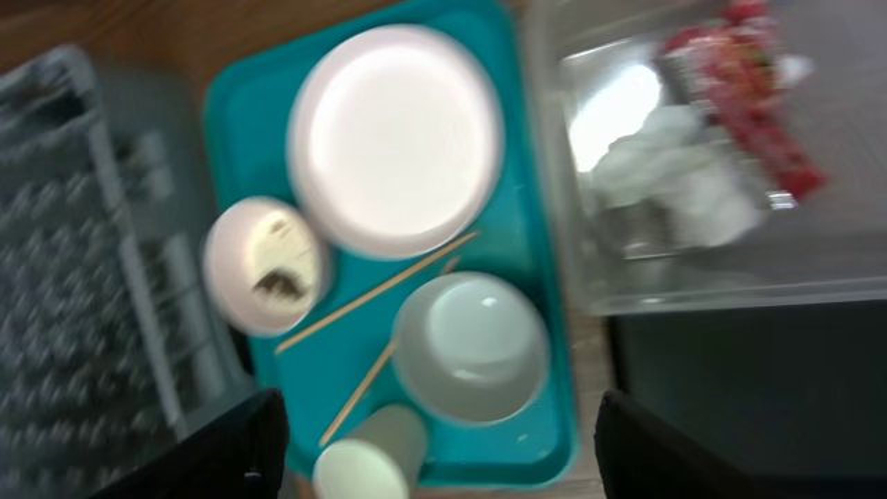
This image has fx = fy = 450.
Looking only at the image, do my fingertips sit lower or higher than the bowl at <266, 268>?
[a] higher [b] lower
b
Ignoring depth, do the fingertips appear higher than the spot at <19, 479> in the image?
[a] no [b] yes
b
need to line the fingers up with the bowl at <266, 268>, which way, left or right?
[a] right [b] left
b
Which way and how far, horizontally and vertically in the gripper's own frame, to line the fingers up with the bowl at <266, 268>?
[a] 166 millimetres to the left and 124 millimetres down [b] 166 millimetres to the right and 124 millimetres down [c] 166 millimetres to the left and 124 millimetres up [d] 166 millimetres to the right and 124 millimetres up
a
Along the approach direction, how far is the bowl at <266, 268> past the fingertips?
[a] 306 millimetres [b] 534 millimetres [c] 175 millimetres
a
